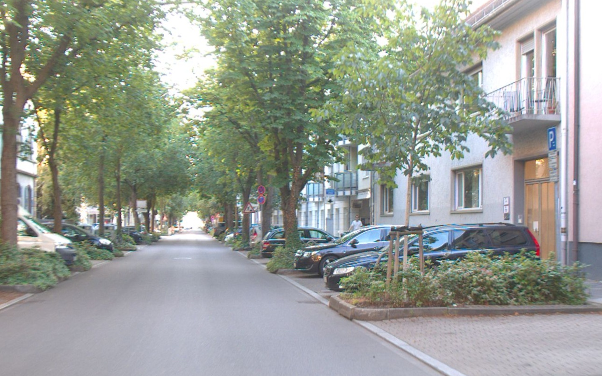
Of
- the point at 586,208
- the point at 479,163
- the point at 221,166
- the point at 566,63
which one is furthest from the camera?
the point at 221,166

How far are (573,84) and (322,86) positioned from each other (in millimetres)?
9314

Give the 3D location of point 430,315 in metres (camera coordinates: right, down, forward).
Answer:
(2.16, 2.04, 12.76)

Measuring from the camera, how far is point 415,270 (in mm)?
15739

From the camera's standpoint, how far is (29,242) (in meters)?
23.2

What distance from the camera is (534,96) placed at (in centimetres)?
2158

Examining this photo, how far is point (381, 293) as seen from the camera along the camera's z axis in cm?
1492

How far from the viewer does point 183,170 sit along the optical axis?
66.1m

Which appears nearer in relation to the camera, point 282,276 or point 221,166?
point 282,276

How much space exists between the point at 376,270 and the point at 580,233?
20.7ft

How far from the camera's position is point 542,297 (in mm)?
13500

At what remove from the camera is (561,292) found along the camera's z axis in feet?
46.2

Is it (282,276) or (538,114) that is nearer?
(538,114)

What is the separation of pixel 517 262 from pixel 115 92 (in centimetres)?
1502

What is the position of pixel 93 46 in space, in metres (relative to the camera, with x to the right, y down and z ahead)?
(-5.78, -3.76, 20.87)

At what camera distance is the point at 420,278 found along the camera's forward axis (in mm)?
13181

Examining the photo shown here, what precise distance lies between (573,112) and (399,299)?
341 inches

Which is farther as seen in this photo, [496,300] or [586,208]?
[586,208]

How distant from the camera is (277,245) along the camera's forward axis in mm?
31373

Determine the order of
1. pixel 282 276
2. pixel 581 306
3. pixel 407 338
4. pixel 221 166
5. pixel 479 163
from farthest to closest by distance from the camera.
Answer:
pixel 221 166 → pixel 479 163 → pixel 282 276 → pixel 581 306 → pixel 407 338

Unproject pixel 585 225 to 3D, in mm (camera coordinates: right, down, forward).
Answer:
(6806, 858, 18543)

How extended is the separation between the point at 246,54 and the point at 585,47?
1138 centimetres

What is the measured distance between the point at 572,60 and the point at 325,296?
848 centimetres
